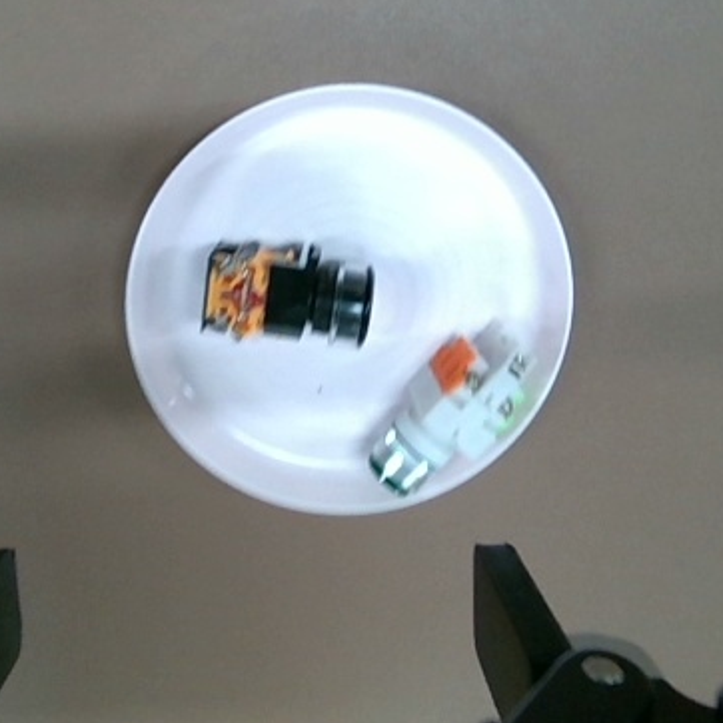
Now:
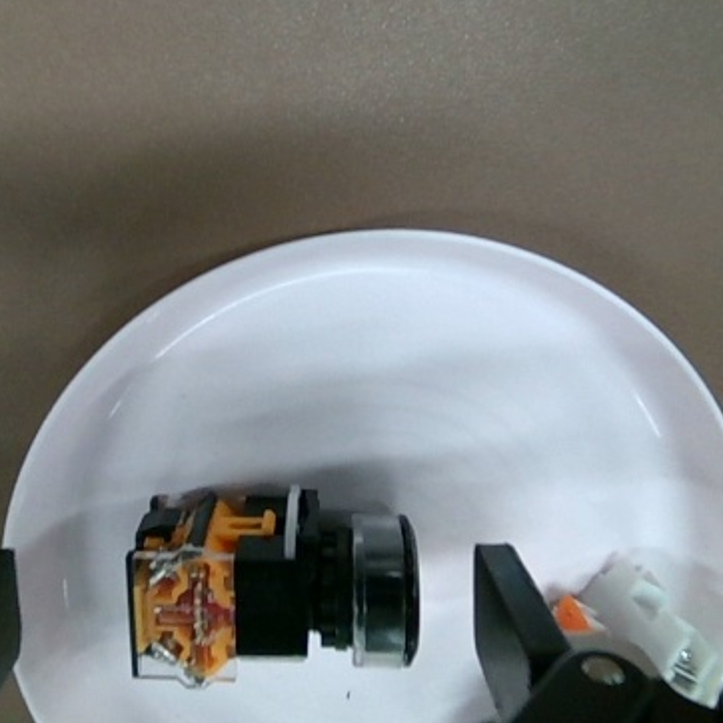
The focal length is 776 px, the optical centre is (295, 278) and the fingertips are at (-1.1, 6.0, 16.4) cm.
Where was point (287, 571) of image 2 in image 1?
[300, 275]
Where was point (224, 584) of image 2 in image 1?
[262, 280]
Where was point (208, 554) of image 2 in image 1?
[256, 261]
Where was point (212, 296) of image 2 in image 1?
[273, 117]
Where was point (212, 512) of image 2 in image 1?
[257, 249]
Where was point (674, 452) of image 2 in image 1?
[536, 257]
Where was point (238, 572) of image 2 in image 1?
[271, 273]
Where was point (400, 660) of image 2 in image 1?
[354, 344]
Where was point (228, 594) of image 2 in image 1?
[264, 287]
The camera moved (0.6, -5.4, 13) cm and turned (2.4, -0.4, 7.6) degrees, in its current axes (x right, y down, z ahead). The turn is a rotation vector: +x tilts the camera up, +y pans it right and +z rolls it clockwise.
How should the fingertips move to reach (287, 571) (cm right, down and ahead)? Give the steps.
In image 1: (300, 275)
Lens distortion: small
With the camera's turn undone = (300, 275) rotated by (-2.4, 0.4, -7.6) degrees = (307, 306)
Parallax in y = 306 - 571 = -265 px
Pixels from centre = 306 - 278 = 28 px
Depth = (focal length * move down - pixels from centre * move ahead) / parallax = (776 * (-5.4) - 28 * 13) / (-265) = (-4190.4 - 364) / (-265) = -4554.4 / (-265) = 17.2 cm
Right of the camera = (x - centre x) * depth / focal length = (287 - 295) * 17.2 / 776 = -0.2 cm
Down from the camera = (y - centre y) * depth / focal length = (571 - 278) * 17.2 / 776 = 6.5 cm
Offset = (right, down, depth) - fingertips = (-0.2, 6.5, 17.2) - (-1.1, 6.0, 16.4) = (0.9, 0.5, 0.8) cm
If I closed now, would that point be between the fingertips? maybe
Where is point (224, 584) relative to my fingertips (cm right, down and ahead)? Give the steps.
In image 1: (262, 280)
Lens distortion: small
With the camera's turn undone = (262, 280) rotated by (-2.4, 0.4, -7.6) degrees = (270, 316)
Parallax in y = 316 - 584 = -268 px
Pixels from centre = 316 - 278 = 38 px
Depth = (focal length * move down - pixels from centre * move ahead) / parallax = (776 * (-5.4) - 38 * 13) / (-268) = (-4190.4 - 494) / (-268) = -4684.4 / (-268) = 17.5 cm
Right of the camera = (x - centre x) * depth / focal length = (224 - 295) * 17.5 / 776 = -1.6 cm
Down from the camera = (y - centre y) * depth / focal length = (584 - 278) * 17.5 / 776 = 6.9 cm
Offset = (right, down, depth) - fingertips = (-1.6, 6.9, 17.5) - (-1.1, 6.0, 16.4) = (-0.5, 0.9, 1.1) cm
If I closed now, would that point be between the fingertips? maybe
